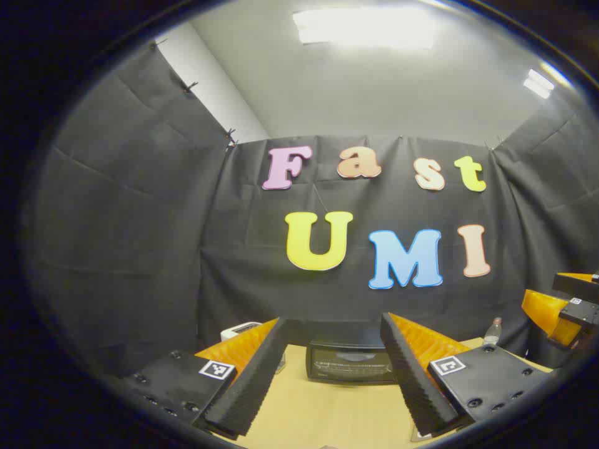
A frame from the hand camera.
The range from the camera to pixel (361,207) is 1031 millimeters.
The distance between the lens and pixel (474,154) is 967 millimeters.
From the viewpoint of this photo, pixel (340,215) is 1034 millimeters away.
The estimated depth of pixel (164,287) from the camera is 800 millimeters.
